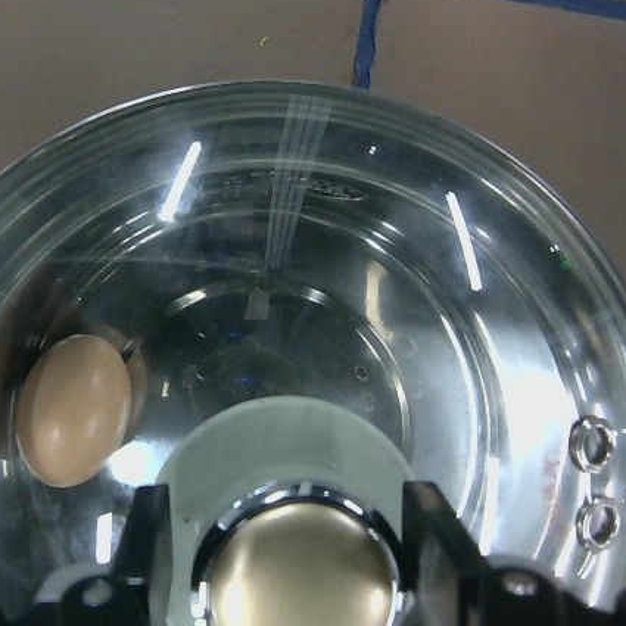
How far is it, along the gripper's heading, from the fingertips to the egg at column 74, row 405?
9.8 cm
How far from the tips of my gripper is the pot at column 313, row 242?
13.3 cm
Should the hand be moved left or right to match up with the egg at column 74, row 405?
left
